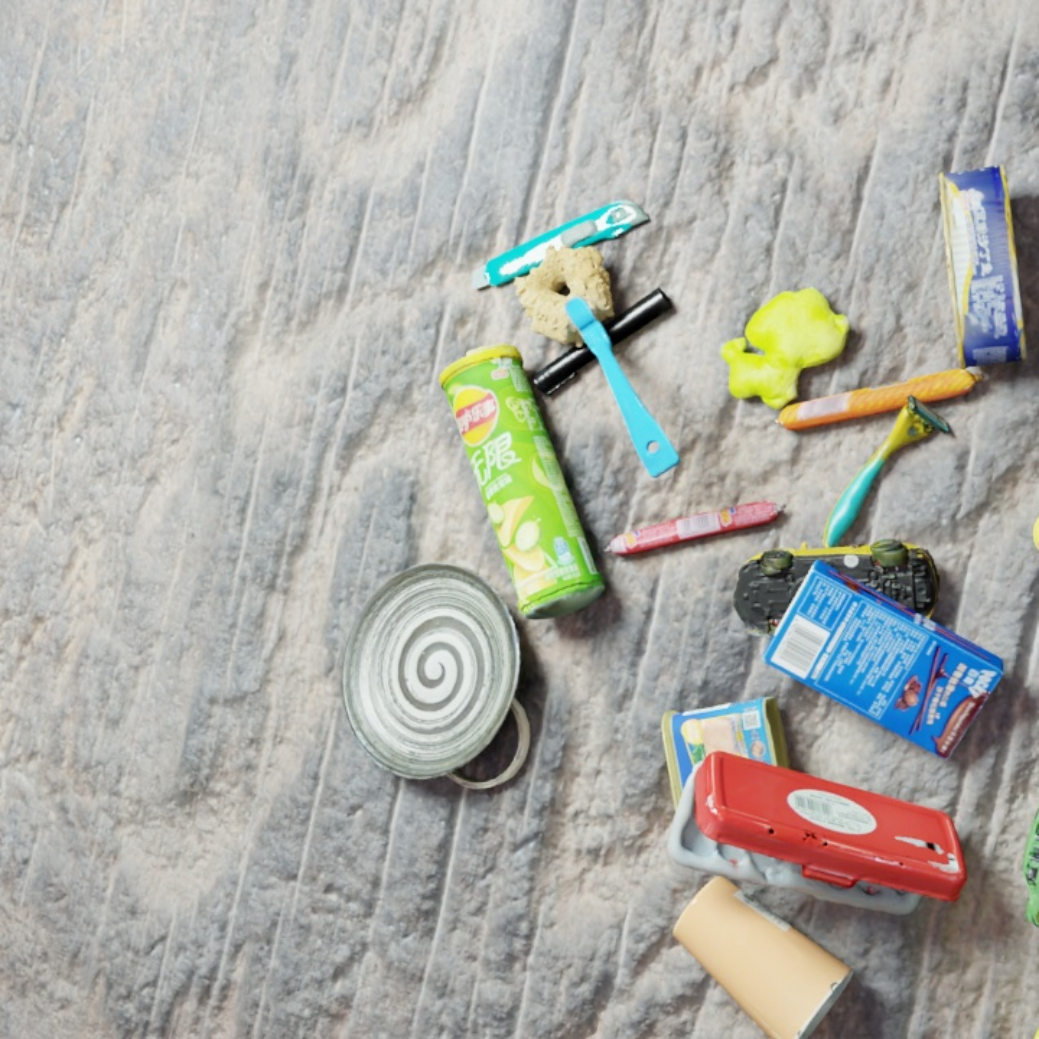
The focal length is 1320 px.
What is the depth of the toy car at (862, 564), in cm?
100.3
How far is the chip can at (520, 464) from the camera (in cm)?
107.2
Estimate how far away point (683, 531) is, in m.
1.05
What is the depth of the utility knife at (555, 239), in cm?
111.1
